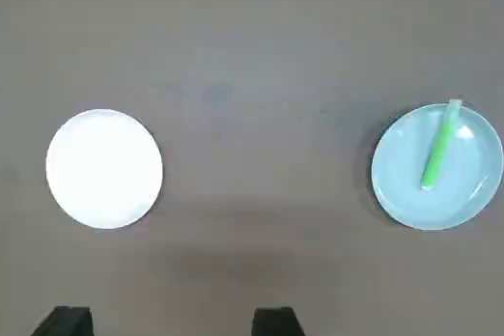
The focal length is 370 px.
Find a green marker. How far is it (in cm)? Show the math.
Position in the image: (445, 130)
Edges: (426, 190), (457, 99)
Apparent size = sqrt((457 - 426)^2 + (190 - 99)^2) = 96 px
Actual size: about 13.3 cm
Distance from the camera = focal length * actual size / apparent size = 370 * 13.3 / 96 = 51.3 cm
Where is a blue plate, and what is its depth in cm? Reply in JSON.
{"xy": [471, 169], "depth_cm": 55.0}
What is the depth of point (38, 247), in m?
0.624
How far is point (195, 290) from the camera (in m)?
0.615
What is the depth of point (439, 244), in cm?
57.4
